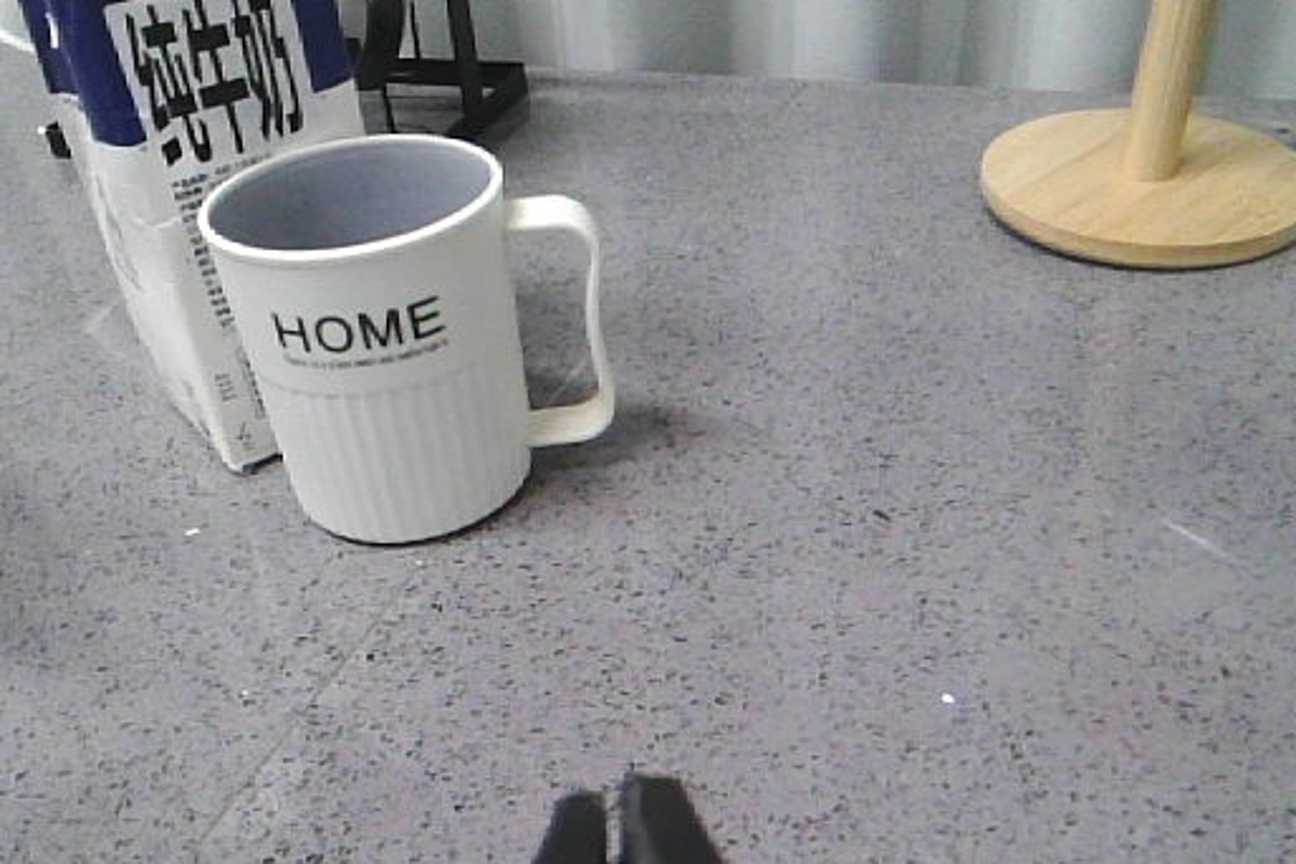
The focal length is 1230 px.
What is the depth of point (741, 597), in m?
0.332
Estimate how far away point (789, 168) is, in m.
0.559
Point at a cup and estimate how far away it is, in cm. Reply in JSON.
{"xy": [362, 264], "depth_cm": 29.6}
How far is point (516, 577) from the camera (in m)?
0.347
